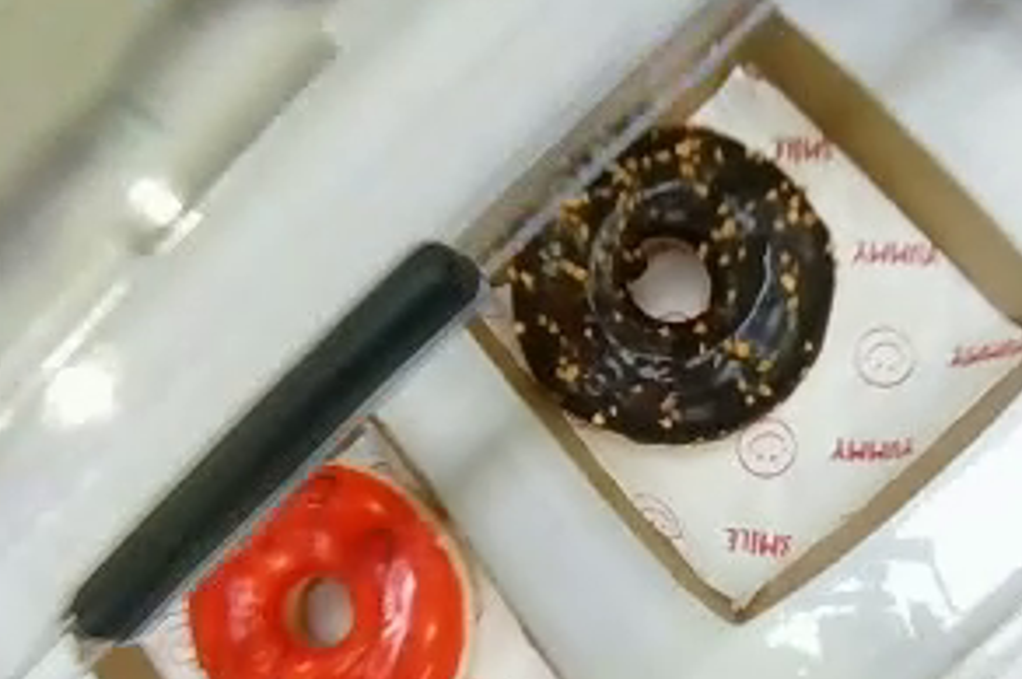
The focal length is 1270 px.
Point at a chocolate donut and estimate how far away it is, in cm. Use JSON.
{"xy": [635, 372], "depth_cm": 36.4}
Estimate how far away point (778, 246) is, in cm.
36.1
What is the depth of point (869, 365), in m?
0.373
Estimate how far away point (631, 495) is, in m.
0.369
